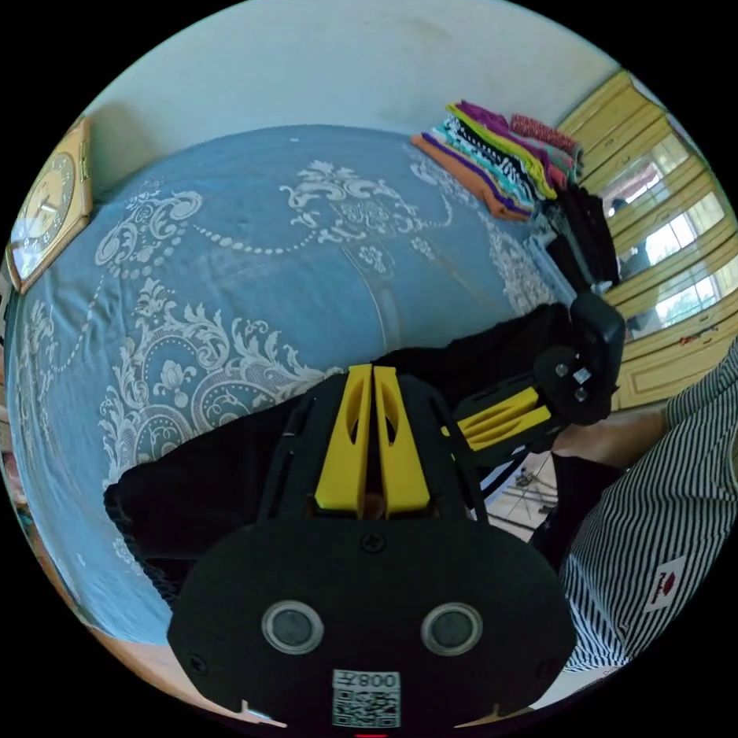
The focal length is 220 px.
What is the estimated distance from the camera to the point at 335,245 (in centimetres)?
51.8

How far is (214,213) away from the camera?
1.420 ft

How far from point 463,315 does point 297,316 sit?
0.446 meters

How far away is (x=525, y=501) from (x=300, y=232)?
2528mm

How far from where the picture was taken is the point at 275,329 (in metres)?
0.422

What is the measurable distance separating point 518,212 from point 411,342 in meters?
1.188

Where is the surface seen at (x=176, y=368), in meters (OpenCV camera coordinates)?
(-0.381, -0.004, 0.339)

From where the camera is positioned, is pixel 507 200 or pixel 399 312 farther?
pixel 507 200

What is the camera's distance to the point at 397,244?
0.584m

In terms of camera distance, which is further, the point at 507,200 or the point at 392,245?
the point at 507,200

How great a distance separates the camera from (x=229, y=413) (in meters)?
0.355

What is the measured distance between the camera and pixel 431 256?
2.015 feet

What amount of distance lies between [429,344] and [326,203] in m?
0.517

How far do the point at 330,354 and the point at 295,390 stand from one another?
101 millimetres

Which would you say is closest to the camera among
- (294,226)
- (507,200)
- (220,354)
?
(220,354)

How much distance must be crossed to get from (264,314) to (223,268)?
6.55 inches

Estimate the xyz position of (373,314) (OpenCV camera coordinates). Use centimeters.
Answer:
(1.0, -12.6, 49.8)

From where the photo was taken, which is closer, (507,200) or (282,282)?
(282,282)

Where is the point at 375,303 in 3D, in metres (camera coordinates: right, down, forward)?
(0.016, -0.155, 0.507)

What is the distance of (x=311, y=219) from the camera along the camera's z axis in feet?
1.696

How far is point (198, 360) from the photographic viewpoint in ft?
1.174

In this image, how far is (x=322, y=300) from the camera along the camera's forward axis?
46.8cm

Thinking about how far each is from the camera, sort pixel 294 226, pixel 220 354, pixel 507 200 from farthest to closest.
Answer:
1. pixel 507 200
2. pixel 294 226
3. pixel 220 354
